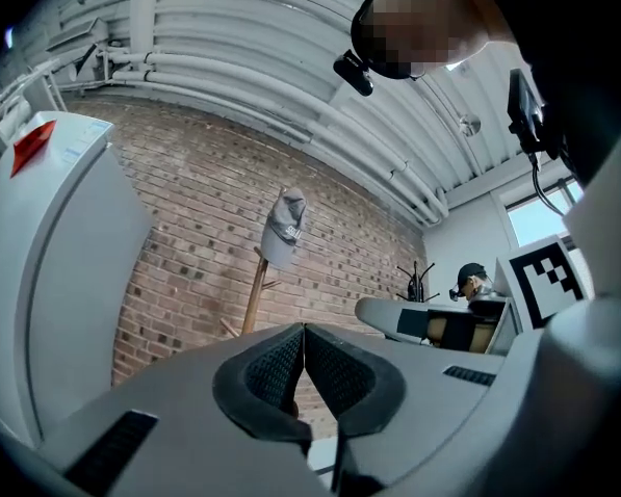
the surface at (x=282, y=287) observed depth: 861 mm
measured depth of the cap seen at (x=283, y=228): 444 mm
sensor-to-surface at (x=174, y=351) distance: 502 mm
lens-to-surface at (x=181, y=283) distance: 613 mm
the surface at (x=317, y=285) observed depth: 976 mm
camera-to-surface at (x=233, y=207) distance: 843 mm
